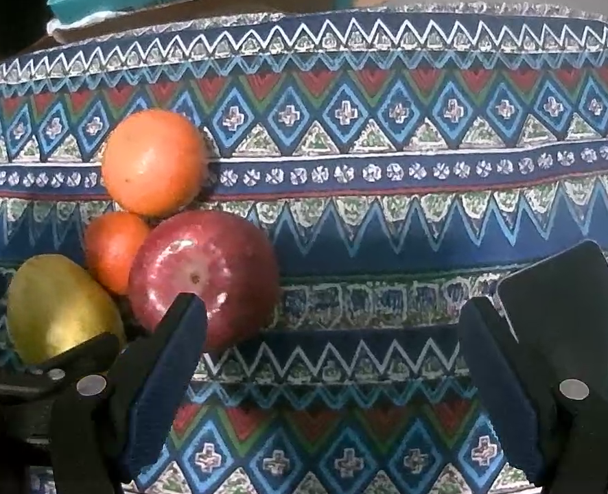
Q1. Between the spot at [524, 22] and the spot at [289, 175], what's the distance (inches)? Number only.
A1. 8.0

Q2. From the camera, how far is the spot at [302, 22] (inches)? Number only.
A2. 10.0

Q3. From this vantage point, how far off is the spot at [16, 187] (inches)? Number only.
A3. 10.3

